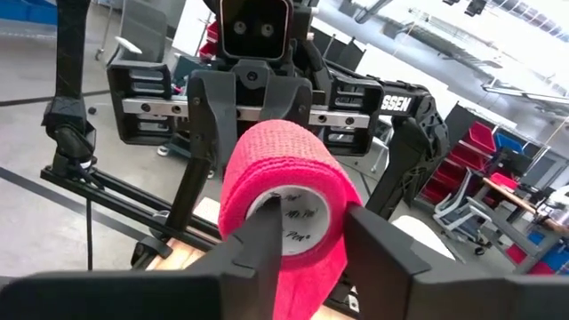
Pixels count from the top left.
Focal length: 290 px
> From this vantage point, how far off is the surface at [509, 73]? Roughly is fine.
4.2 meters
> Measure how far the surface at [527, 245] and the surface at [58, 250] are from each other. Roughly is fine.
3.7 meters
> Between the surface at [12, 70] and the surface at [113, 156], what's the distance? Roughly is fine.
1.5 meters
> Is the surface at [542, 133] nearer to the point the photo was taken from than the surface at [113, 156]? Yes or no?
no
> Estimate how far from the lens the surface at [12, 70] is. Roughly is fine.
2.6 meters
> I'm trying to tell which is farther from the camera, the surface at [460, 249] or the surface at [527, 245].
the surface at [460, 249]
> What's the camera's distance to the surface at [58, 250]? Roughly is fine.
1.3 meters
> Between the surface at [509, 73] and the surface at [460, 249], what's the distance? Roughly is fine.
2.8 meters
